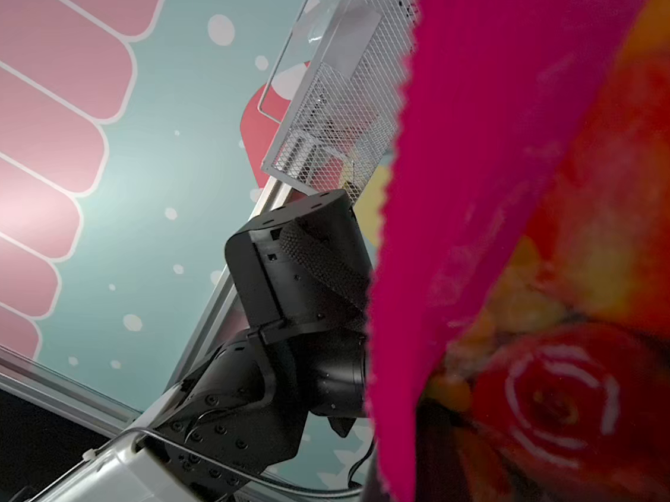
| which farther the spot at pixel 154,212 or the spot at pixel 321,221 | the spot at pixel 154,212 |
| depth of the spot at pixel 330,51 | 30 cm |
| farther object (the spot at pixel 148,330 | the spot at pixel 272,267) | the spot at pixel 148,330 |
| camera-to-spot at pixel 272,132 distance | 50 cm |
| the spot at pixel 226,178 distance from lens | 54 cm |
